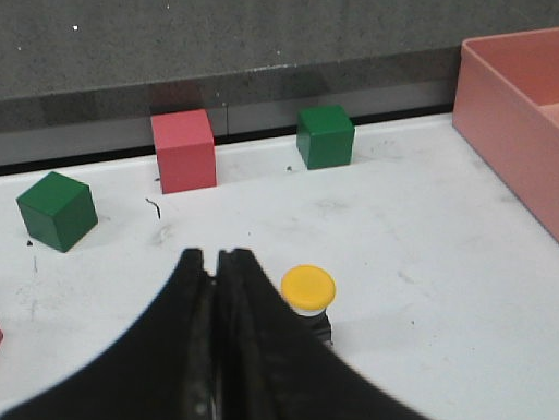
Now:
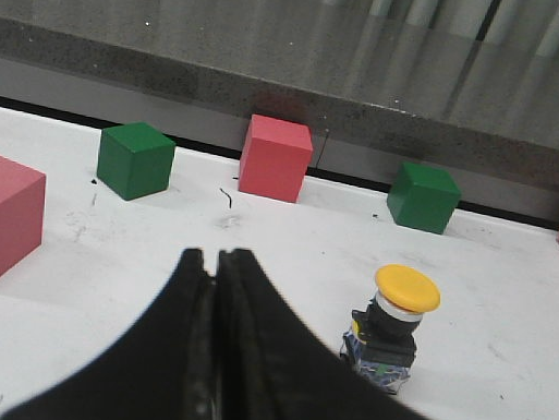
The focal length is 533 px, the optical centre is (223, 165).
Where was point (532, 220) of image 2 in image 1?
[428, 110]
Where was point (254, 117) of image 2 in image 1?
[153, 120]
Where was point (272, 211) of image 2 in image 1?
[197, 203]
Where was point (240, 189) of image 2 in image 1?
[164, 191]
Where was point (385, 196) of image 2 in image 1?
[294, 140]
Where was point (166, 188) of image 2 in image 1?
[96, 221]
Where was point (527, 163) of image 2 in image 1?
[409, 69]
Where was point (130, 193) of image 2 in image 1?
[65, 245]
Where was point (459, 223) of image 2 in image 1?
[364, 142]
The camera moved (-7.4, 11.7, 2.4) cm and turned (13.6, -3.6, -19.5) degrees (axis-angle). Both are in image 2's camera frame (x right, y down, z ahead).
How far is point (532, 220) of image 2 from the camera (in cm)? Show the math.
Same point in image 1: (428, 110)
Lens distortion: small
With the camera's turn undone = (428, 110) rotated by (-13.6, 3.6, 19.5) degrees = (456, 316)
Shift in y = 316 − 220 = 96 px
Pixels from centre = 316 − 165 = 151 px
Depth = (focal length × move down − pixels from centre × move ahead) / shift = (533 × 11.7 − 151 × 2.4) / 96 = (6236.1 − 362.4) / 96 = 5873.7 / 96 = 61.2 cm
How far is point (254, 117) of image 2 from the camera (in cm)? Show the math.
Same point in image 1: (153, 120)
Lens distortion: small
With the camera's turn undone = (153, 120) rotated by (-13.6, 3.6, 19.5) degrees = (184, 230)
Shift in y = 230 − 117 = 113 px
Pixels from centre = 230 − 165 = 65 px
Depth = (focal length × move down − pixels from centre × move ahead) / shift = (533 × 11.7 − 65 × 2.4) / 113 = (6236.1 − 156) / 113 = 6080.1 / 113 = 53.8 cm
